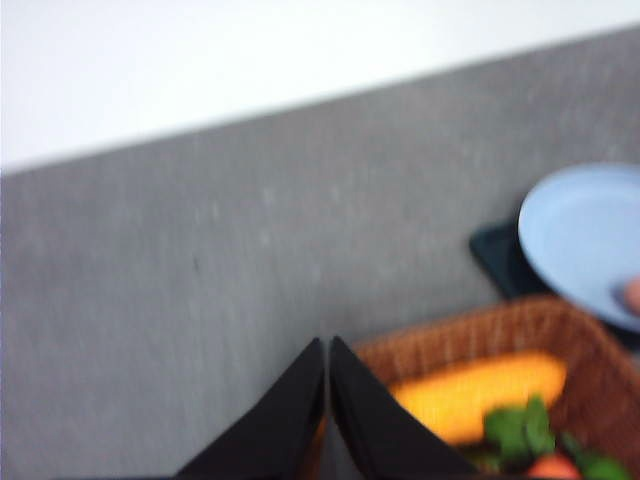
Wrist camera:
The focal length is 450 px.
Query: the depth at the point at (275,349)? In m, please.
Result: 0.412 meters
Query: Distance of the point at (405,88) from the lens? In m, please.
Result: 0.714 meters
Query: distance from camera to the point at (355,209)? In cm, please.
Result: 52.8 centimeters
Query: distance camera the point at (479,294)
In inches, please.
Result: 17.1 inches
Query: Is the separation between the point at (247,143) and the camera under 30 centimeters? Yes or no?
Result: no
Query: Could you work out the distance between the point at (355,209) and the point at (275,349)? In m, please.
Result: 0.195 meters
